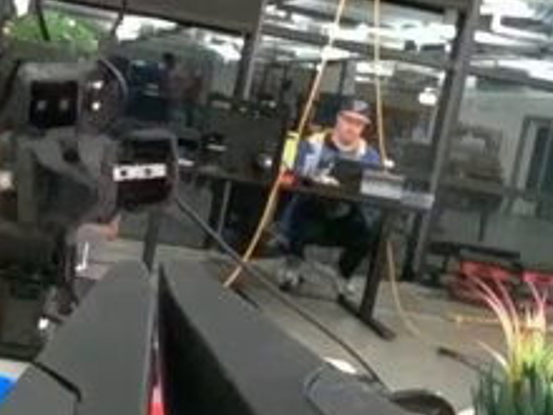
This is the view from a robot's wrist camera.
does point (51, 325) sit closer to the lens than point (418, 124) does
Answer yes or no.
Yes.
Can you tell how far point (428, 152) is from the camera (meters)?
4.72m.
In this picture, how far from the camera is point (491, 121) (meters)?
4.79m.
Is the separation between point (255, 6) and the camera under 3m? Answer yes or no.
No.
Point (207, 403) or point (328, 167), which one's closer?
Point (207, 403).
How far are point (491, 121) and point (51, 325) from each other (meters)?
4.30m.
